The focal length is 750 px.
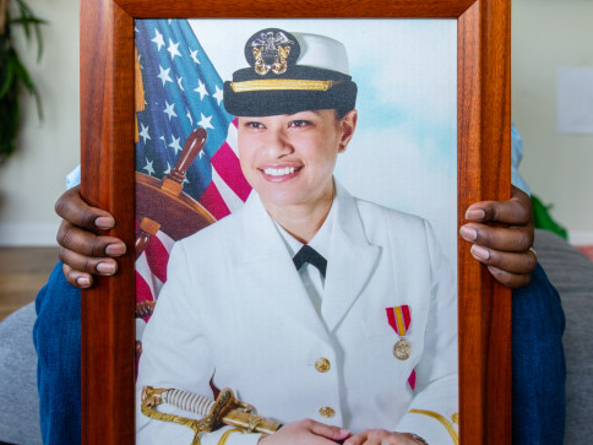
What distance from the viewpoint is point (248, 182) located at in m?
0.79

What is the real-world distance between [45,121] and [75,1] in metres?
0.61

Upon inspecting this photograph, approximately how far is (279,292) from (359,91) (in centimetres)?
22

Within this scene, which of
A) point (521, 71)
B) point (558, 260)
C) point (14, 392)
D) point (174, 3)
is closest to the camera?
point (174, 3)

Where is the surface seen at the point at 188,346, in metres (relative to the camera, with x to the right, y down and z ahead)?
(-0.11, 0.13, 0.79)

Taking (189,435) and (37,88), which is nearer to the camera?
(189,435)

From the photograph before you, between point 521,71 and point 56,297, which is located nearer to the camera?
point 56,297

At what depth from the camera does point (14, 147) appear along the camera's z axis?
3.82m

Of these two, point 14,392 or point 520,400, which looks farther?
point 14,392

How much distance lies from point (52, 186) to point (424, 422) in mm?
3486

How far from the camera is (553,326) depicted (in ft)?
2.83

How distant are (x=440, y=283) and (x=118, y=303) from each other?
0.33 m

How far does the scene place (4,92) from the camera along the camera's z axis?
343cm

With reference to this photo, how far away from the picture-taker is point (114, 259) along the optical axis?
2.53 feet

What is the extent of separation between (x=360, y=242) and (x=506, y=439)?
262mm

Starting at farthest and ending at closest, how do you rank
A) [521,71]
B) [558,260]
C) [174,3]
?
[521,71]
[558,260]
[174,3]

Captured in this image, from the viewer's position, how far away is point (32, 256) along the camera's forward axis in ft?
12.1

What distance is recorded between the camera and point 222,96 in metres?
0.78

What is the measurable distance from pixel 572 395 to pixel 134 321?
591 mm

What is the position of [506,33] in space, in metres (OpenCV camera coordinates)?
(0.21, -0.19, 0.76)

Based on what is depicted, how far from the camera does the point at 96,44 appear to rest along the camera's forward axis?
0.77 meters

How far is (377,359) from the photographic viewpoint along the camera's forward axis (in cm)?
78

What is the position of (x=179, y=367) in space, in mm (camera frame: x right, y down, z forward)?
(-121, 151, 791)
